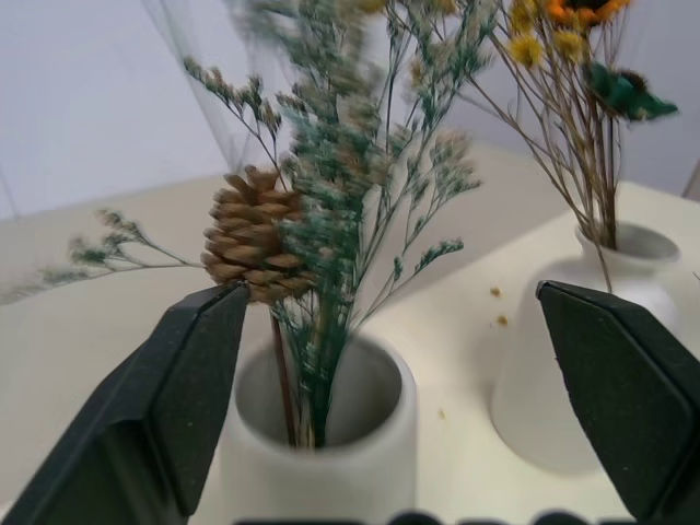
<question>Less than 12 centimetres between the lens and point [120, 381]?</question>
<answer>Yes.</answer>
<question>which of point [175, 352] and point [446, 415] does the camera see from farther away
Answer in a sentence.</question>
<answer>Out of point [175, 352] and point [446, 415], the one further from the camera is point [446, 415].</answer>
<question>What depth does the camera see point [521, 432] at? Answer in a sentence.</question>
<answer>From the lens, point [521, 432] is about 24.9 centimetres away.</answer>
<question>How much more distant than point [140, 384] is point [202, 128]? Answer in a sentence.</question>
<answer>How much farther point [202, 128] is than point [140, 384] from the camera: 52.9 centimetres.</answer>
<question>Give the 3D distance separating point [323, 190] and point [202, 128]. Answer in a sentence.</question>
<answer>The real-world distance between point [323, 190] and point [202, 128] is approximately 54.1 centimetres.</answer>
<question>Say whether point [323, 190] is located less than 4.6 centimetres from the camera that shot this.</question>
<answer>No.</answer>
